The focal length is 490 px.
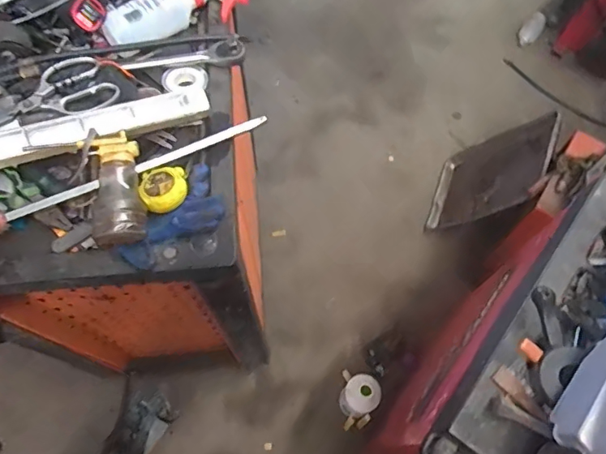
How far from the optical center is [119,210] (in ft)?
2.058

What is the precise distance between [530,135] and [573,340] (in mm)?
986

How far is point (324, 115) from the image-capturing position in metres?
1.901

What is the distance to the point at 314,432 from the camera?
1459 millimetres

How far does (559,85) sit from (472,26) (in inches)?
18.74

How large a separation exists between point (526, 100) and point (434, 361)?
115.2 cm

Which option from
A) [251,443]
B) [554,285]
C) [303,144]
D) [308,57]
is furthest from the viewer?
[308,57]

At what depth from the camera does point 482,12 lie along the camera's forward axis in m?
2.216

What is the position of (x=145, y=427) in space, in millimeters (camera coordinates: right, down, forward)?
(-464, 592, 1438)

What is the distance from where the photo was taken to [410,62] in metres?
2.112

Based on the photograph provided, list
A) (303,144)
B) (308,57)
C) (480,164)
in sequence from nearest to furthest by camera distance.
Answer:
(480,164), (303,144), (308,57)

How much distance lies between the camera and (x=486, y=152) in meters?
1.720

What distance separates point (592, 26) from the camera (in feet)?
6.442

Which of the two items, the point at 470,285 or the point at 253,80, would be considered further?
the point at 253,80

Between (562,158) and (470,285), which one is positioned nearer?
(562,158)

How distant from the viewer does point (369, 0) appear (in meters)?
2.184

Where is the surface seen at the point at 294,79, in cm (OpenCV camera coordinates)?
(-3.8, -63.6, 210.5)

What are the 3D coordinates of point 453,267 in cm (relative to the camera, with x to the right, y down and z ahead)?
(49.9, 13.6, 161.3)

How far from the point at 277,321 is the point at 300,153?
2.124 feet

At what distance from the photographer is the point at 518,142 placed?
158.6cm

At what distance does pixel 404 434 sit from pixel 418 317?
1.196 ft

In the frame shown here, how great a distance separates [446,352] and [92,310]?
1.038m

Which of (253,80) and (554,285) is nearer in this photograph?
(554,285)
